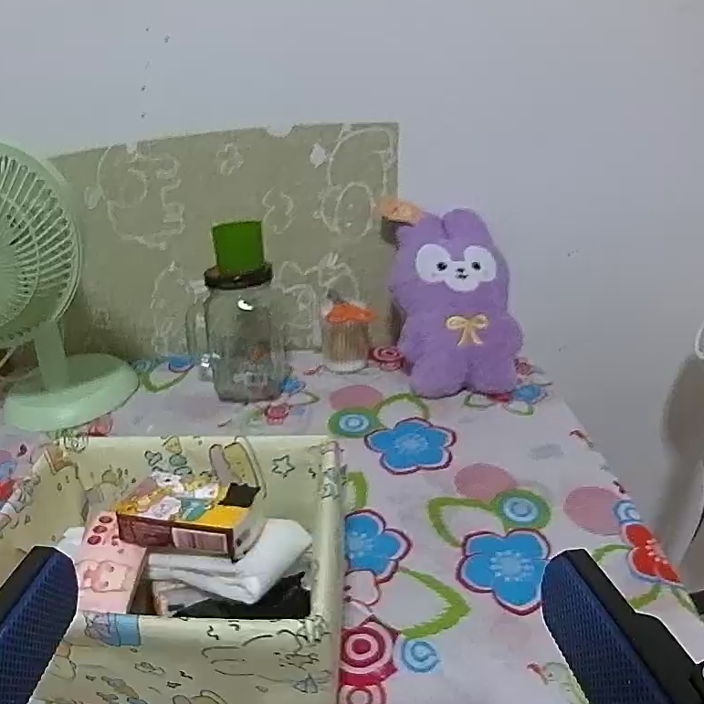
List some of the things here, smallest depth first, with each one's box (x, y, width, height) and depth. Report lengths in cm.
pink box: [74, 513, 73, 100], 27.7 cm
white folded cloth: [147, 519, 165, 85], 30.0 cm
glass jar: [186, 266, 102, 136], 56.3 cm
purple plush toy: [389, 209, 134, 188], 56.9 cm
small orange-lidded jar: [321, 299, 53, 74], 61.4 cm

